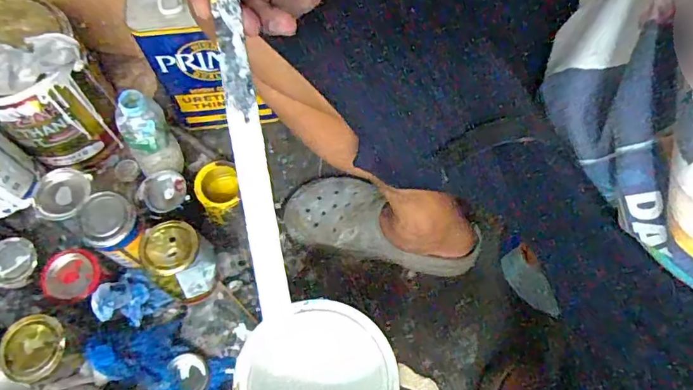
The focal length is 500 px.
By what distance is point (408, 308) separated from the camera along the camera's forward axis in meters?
0.72

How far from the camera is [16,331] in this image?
57.1 cm

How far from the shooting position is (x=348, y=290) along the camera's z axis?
73.9 centimetres

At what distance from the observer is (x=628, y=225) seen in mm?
316

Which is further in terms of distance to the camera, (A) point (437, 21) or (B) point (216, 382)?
(B) point (216, 382)

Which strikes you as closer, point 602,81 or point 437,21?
point 602,81

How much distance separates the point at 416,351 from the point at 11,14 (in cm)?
69.2

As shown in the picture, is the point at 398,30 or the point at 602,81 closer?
the point at 602,81

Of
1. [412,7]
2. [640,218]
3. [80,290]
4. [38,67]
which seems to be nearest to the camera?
[640,218]

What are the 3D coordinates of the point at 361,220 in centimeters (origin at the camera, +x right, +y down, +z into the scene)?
(2.1, 3.6, 70.0)

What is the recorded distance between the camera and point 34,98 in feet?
1.99

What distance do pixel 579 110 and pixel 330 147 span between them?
238 mm

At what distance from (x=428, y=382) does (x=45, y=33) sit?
674 millimetres

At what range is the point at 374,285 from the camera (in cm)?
74.2

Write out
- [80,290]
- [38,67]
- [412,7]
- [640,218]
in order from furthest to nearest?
[80,290] → [38,67] → [412,7] → [640,218]

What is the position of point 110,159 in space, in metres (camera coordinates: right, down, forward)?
(-0.381, -0.057, 0.804)

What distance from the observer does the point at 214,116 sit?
0.80 m

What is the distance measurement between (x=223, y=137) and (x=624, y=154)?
64.3cm

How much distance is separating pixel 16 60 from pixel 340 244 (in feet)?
1.50

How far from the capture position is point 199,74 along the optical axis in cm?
67.9

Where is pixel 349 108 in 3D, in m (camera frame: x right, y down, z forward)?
(0.003, -0.078, 0.447)

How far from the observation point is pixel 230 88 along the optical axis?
0.28m
